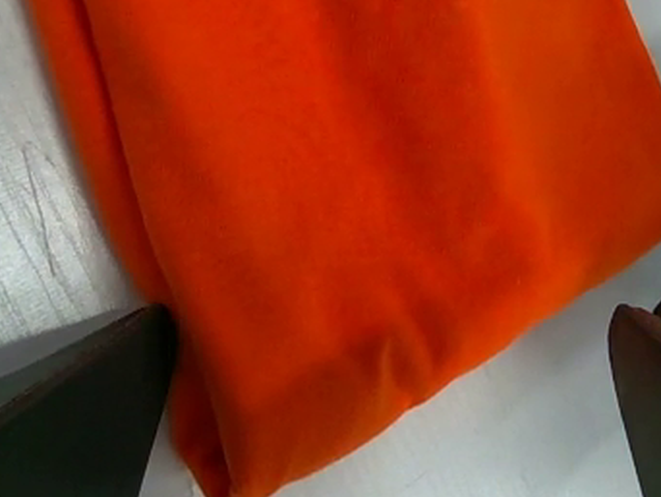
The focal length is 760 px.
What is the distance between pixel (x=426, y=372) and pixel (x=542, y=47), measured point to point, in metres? 0.101
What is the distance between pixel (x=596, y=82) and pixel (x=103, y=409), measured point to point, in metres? 0.175
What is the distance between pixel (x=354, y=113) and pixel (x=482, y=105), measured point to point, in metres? 0.031
